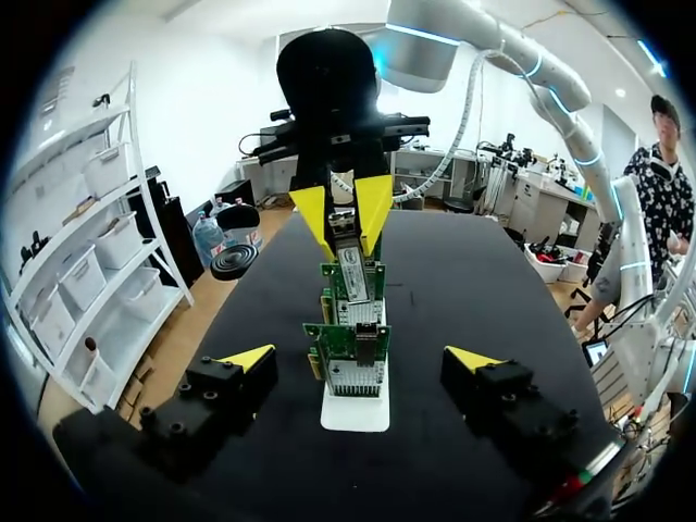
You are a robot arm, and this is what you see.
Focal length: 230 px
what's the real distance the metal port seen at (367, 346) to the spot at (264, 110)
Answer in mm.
3523

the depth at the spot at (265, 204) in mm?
2785

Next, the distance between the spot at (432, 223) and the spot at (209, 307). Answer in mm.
1541

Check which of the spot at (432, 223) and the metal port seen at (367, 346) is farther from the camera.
spot at (432, 223)

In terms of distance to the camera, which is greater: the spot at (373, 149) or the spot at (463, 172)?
spot at (463, 172)

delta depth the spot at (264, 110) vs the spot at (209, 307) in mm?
1126

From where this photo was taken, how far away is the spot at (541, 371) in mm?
244

